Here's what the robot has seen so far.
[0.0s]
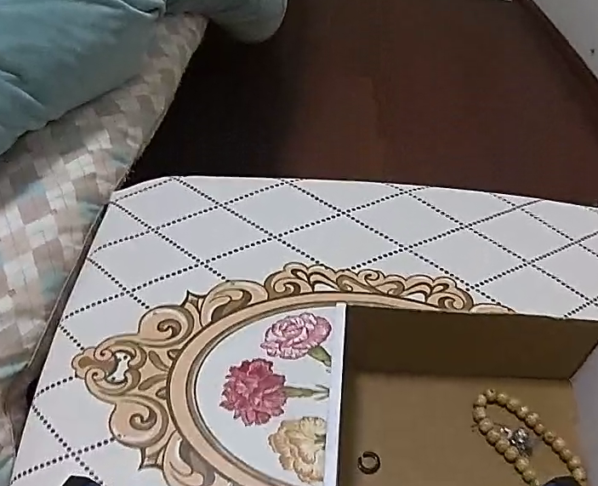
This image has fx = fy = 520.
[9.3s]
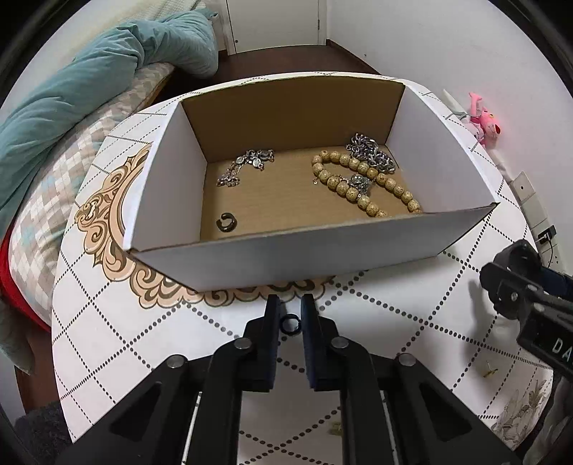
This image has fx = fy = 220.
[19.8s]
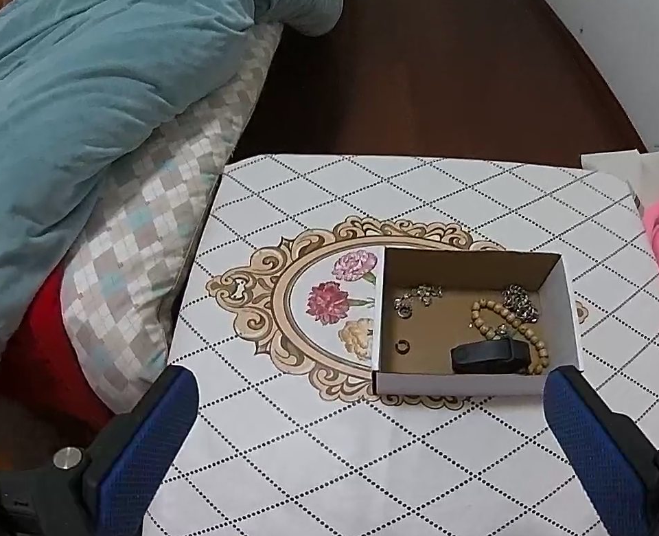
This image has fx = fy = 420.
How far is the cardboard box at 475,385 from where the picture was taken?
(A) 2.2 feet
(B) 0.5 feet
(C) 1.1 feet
C
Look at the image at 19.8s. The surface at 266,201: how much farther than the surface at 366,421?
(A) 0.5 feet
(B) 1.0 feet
A
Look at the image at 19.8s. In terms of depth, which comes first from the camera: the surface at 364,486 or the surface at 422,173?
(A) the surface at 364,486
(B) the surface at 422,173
A
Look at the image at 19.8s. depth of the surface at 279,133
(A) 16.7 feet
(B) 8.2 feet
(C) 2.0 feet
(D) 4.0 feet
D
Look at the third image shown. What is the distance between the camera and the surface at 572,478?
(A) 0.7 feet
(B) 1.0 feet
B
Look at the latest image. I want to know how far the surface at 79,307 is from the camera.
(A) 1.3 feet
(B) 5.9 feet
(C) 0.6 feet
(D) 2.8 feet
A
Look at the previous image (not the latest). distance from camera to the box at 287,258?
0.3 feet
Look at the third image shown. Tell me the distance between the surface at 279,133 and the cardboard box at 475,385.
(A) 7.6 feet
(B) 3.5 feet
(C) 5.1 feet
B
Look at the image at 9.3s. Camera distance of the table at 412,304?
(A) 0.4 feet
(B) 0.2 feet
A
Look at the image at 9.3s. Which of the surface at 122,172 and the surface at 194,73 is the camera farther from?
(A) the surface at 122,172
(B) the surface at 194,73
B
